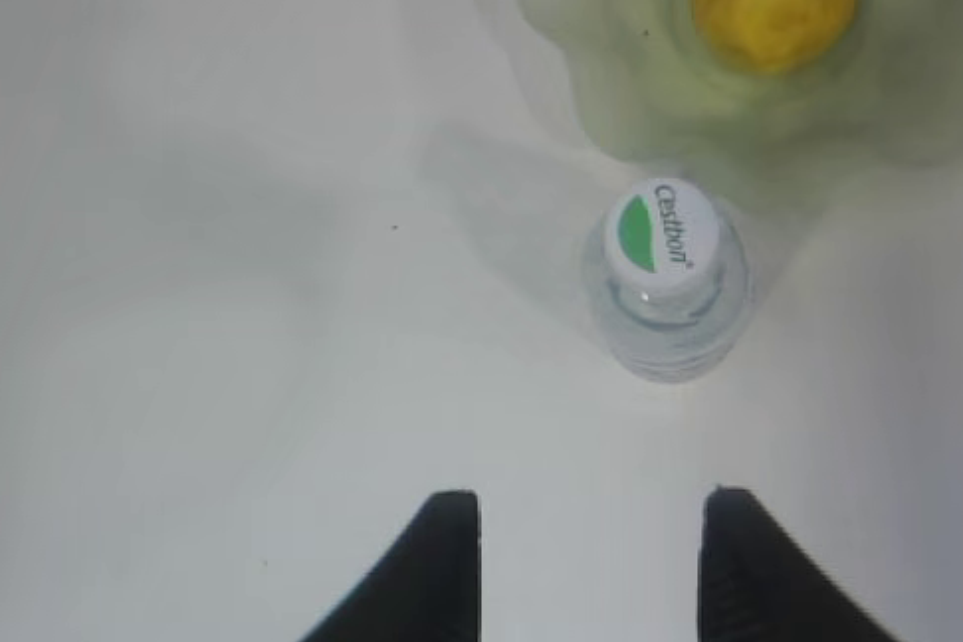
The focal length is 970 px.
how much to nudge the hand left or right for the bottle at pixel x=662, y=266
0.9 inches to the right.
